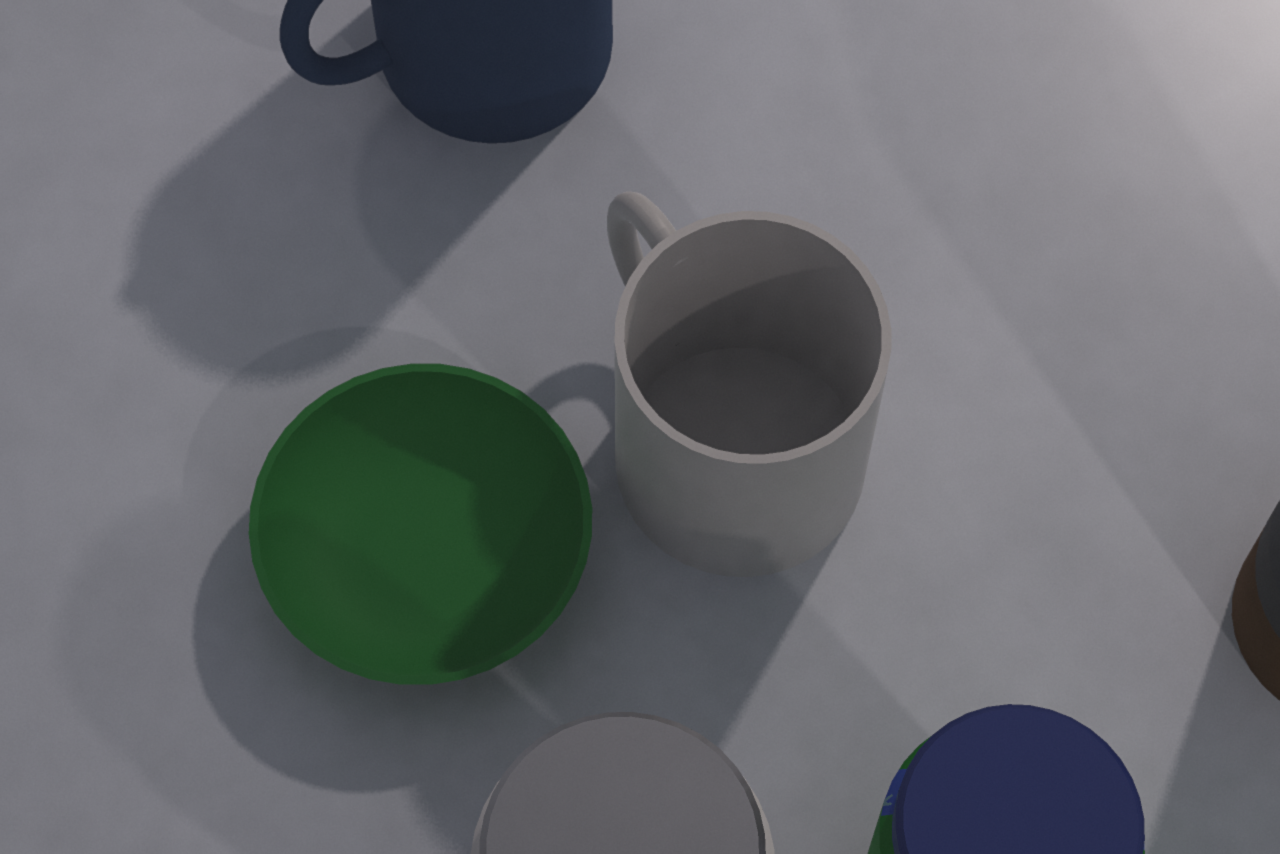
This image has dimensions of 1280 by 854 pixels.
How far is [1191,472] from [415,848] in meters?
0.294

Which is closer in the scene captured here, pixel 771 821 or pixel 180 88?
pixel 771 821

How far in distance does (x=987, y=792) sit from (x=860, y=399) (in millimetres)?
204

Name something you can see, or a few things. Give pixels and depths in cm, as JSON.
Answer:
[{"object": "bowl", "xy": [420, 524], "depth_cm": 98.6}]

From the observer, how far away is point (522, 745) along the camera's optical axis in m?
0.960

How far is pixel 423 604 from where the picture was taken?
38.37 inches

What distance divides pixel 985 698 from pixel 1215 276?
17.9cm

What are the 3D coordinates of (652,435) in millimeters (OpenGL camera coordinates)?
(4, -3, -902)

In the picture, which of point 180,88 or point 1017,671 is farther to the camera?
point 180,88

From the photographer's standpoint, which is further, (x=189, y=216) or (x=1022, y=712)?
(x=189, y=216)

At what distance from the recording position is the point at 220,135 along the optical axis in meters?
1.046

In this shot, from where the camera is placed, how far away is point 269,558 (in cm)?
96.2

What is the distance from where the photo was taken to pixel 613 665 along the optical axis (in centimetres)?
97.1

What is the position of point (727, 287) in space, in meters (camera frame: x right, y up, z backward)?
(0.029, 0.046, -0.965)

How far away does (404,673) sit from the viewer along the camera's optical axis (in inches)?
37.36

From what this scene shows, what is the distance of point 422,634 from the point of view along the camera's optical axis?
3.182ft

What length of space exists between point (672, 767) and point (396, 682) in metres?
0.159

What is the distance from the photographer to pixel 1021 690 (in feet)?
3.178
